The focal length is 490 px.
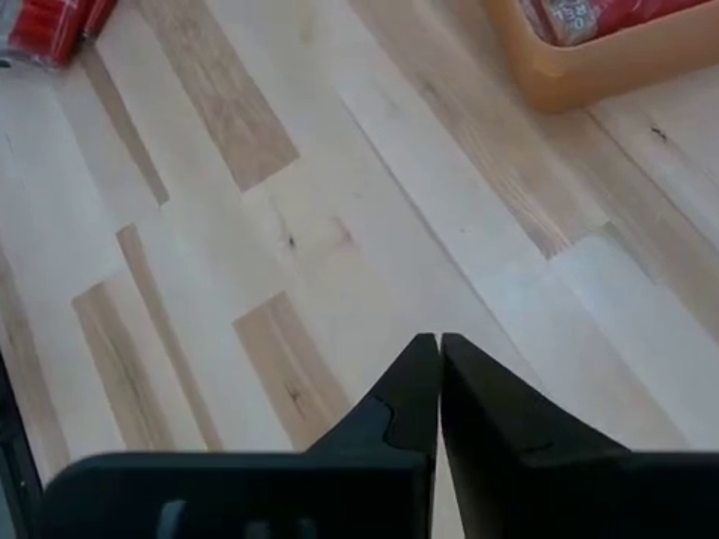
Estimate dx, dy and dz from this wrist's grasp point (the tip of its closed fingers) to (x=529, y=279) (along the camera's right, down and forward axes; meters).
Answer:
(0.080, -0.014, 0.163)

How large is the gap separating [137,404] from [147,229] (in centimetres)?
11.5

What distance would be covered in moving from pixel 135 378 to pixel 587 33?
0.32m

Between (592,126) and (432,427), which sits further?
(592,126)

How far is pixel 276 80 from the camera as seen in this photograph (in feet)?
1.16

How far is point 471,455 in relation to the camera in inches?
3.01

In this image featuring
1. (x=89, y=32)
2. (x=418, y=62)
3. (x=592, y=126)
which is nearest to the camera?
(x=592, y=126)

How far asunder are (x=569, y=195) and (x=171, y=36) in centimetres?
32.4

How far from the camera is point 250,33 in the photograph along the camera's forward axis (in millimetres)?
376

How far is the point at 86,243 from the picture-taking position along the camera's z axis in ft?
1.13

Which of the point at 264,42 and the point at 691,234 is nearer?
the point at 691,234

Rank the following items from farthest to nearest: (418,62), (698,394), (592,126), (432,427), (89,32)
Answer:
(89,32) → (418,62) → (592,126) → (698,394) → (432,427)

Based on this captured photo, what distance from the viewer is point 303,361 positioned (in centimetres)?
28.6

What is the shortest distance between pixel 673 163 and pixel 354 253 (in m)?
0.20

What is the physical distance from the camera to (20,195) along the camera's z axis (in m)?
0.37

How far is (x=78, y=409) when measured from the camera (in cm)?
30.9

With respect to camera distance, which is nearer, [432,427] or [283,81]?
[432,427]

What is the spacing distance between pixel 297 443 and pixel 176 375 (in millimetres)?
88

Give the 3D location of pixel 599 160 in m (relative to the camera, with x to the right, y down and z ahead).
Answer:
(0.146, -0.066, 0.283)

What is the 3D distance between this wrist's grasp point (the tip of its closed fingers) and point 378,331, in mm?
174

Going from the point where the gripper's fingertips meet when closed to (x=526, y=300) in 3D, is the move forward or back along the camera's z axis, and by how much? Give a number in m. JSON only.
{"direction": "forward", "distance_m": 0.160}

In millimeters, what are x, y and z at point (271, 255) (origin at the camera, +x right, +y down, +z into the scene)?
(-55, -9, 310)

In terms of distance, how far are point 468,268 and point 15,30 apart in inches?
15.11

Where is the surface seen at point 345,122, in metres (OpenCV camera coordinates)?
(-0.009, -0.099, 0.328)

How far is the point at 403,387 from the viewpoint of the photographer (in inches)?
2.99

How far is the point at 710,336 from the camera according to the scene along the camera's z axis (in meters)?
0.24

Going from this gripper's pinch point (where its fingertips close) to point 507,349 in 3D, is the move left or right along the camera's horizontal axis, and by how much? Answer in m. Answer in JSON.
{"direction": "right", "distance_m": 0.064}
